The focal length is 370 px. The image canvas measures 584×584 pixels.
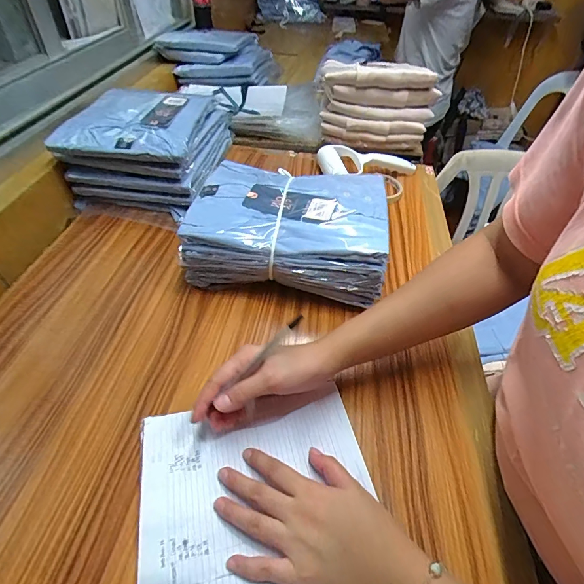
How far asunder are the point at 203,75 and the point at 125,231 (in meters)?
0.610

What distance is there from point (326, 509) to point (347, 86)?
70.7cm

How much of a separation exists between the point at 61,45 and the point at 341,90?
0.522 m

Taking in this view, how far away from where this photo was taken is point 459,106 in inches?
77.57

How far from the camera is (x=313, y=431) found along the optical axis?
14.18 inches

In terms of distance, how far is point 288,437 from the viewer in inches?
14.11

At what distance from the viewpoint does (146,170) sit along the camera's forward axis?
1.872ft

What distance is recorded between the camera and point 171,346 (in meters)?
0.435

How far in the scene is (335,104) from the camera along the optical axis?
0.728 m

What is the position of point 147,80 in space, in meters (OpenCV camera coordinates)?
(-0.350, -0.512, 0.886)

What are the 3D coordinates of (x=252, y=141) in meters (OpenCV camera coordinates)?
(-0.087, -0.331, 0.803)

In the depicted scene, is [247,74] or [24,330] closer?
[24,330]

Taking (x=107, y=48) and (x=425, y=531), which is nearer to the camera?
(x=425, y=531)

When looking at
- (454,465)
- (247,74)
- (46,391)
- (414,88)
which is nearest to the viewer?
(454,465)

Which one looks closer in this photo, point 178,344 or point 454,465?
point 454,465

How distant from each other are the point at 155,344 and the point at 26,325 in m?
0.160

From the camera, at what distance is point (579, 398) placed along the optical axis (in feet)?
0.611

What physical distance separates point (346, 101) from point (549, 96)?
5.493 ft

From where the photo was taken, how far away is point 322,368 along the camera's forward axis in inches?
13.80

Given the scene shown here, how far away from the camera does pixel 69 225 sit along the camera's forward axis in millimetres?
581

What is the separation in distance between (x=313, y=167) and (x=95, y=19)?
0.540m

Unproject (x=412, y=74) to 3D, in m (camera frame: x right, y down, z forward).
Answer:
(0.224, -0.402, 0.678)

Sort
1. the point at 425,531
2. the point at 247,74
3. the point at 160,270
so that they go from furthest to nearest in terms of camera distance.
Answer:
1. the point at 247,74
2. the point at 160,270
3. the point at 425,531
